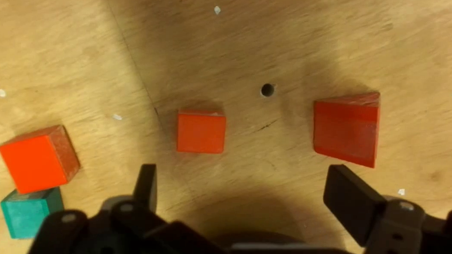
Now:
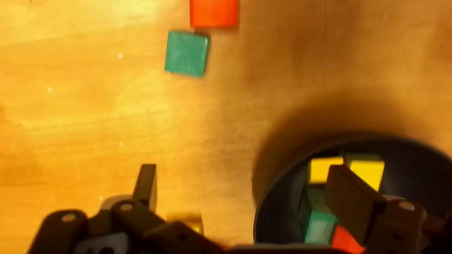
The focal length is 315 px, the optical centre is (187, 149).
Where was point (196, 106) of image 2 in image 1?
hidden
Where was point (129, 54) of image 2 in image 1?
out of view
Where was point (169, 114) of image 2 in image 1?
out of view
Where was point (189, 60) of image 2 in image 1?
[33, 222]
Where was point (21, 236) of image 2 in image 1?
out of view
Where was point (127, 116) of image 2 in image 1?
out of view
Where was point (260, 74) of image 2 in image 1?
hidden
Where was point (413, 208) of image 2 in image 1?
on the gripper
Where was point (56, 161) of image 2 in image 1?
out of view
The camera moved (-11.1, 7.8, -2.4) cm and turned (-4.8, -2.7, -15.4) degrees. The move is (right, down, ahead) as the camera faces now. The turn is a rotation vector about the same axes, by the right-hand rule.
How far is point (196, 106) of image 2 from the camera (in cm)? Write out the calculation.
In image 1: hidden, so can't triangulate
Depth by eye ≈ 30.3 cm
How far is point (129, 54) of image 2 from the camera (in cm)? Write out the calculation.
In image 1: out of view, so can't triangulate
Depth by eye ≈ 29.3 cm
